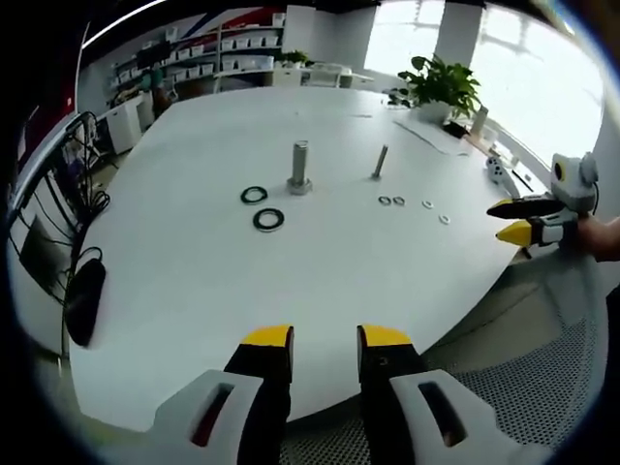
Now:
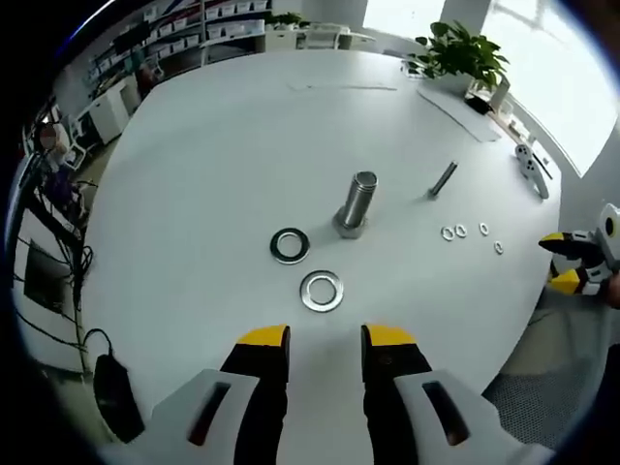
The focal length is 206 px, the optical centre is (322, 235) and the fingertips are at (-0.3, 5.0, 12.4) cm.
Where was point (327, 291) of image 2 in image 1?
[272, 220]
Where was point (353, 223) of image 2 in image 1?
[298, 180]
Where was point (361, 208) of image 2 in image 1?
[301, 165]
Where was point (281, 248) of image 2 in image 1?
[247, 196]
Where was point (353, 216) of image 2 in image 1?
[295, 172]
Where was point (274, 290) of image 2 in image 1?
[236, 220]
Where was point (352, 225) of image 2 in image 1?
[298, 182]
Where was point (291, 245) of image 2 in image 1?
[254, 195]
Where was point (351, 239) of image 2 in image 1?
[299, 195]
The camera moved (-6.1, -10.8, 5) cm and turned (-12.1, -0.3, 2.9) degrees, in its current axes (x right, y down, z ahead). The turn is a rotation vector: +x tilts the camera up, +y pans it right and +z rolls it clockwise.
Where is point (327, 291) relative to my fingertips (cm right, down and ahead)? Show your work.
In image 1: (272, 220)
Lens distortion: small
With the camera's turn undone = (272, 220) rotated by (12.1, 0.3, -2.9) degrees = (269, 178)
Parallax in y = 178 − 291 = -113 px
Pixels from centre = 178 − 235 = -57 px
Depth = (focal length × move down − pixels from centre × move ahead) / parallax = (206 × (-10.8) − (-57) × 5) / (-113) = (-2224.8 − (-285)) / (-113) = -1939.8 / (-113) = 17.2 cm
Right of the camera = (x − centre x) × depth / focal length = (327 − 322) × 17.2 / 206 = 0.4 cm
Down from the camera = (y − centre y) × depth / focal length = (291 − 235) × 17.2 / 206 = 4.7 cm
Offset = (right, down, depth) − fingertips = (0.4, 4.7, 17.2) − (-0.3, 5.0, 12.4) = (0.7, -0.3, 4.8) cm
Is that point where the fingertips would close? no
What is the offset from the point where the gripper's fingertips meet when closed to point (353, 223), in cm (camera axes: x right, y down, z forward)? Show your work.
In image 1: (298, 180)
Lens distortion: small
With the camera's turn undone = (298, 180) rotated by (12.1, 0.3, -2.9) degrees = (293, 131)
Parallax in y = 131 − 223 = -92 px
Pixels from centre = 131 − 235 = -104 px
Depth = (focal length × move down − pixels from centre × move ahead) / parallax = (206 × (-10.8) − (-104) × 5) / (-92) = (-2224.8 − (-520)) / (-92) = -1704.8 / (-92) = 18.5 cm
Right of the camera = (x − centre x) × depth / focal length = (353 − 322) × 18.5 / 206 = 2.8 cm
Down from the camera = (y − centre y) × depth / focal length = (223 − 235) × 18.5 / 206 = -1.1 cm
Offset = (right, down, depth) − fingertips = (2.8, -1.1, 18.5) − (-0.3, 5.0, 12.4) = (3.1, -6.1, 6.1) cm
Is that point where the fingertips would close? no
